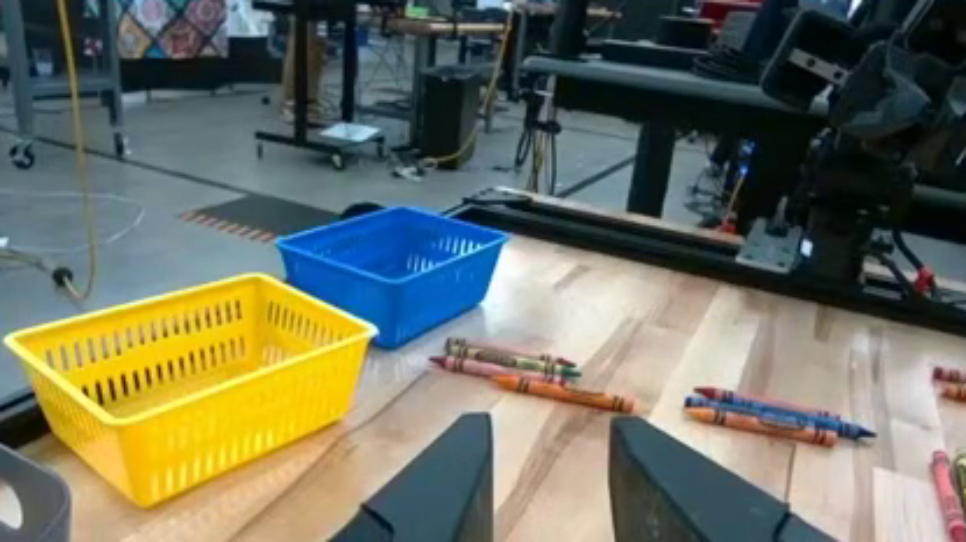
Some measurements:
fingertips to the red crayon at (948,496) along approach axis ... 25.8 cm.
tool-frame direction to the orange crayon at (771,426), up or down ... Down.
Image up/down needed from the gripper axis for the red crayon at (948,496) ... Down.
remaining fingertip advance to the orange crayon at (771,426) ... 32.0 cm.
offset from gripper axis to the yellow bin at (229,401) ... Left: 13.0 cm, down: 10.1 cm.
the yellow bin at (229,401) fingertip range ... 27.3 cm.
